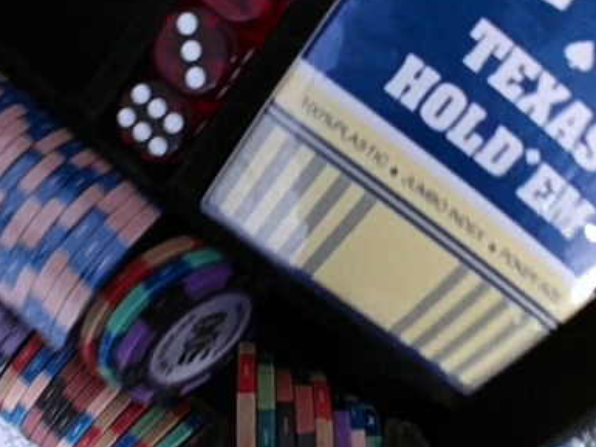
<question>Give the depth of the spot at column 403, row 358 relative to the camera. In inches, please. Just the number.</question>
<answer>3.9</answer>
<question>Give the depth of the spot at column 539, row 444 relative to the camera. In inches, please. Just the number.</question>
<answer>3.4</answer>
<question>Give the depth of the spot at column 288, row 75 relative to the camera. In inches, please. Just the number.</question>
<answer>3.2</answer>
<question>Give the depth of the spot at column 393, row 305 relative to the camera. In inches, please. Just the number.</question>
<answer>3.7</answer>
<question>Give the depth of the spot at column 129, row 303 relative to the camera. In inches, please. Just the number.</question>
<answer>3.7</answer>
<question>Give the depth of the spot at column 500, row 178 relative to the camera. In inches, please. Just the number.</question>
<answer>3.1</answer>
